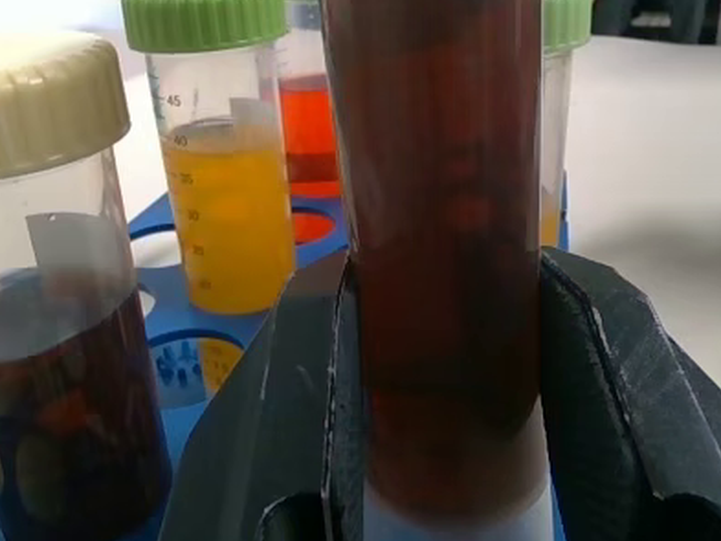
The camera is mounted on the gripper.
Input: Is the point at <118, 380> less than 20 centimeters away from where the picture was taken?
Output: yes
Input: Looking at this photo, what's the depth of the point at <28, 105>? Tell me briefly.
Output: Estimated at 9.2 centimeters.
Input: The point at <615, 389> is how far from the camera? Tell me briefly.
Output: Maybe 6.5 centimeters.
Input: Please tell me the depth of the point at <435, 87> as seen from the camera. Tell me briefly.
Output: Around 7.3 centimeters.
Input: Do you think the point at <391, 266> or the point at <103, 197> is closer to the camera? Tell me briefly.
Output: The point at <391, 266> is closer.
Input: depth of the point at <331, 400>
Tell me briefly.
Output: Somewhere near 6.6 centimeters.
Input: If you measured straight from the point at <28, 105> to the point at <331, 400> with a ruler, what would you get? Tell me briefly.
Output: It comes to 5.8 centimeters.
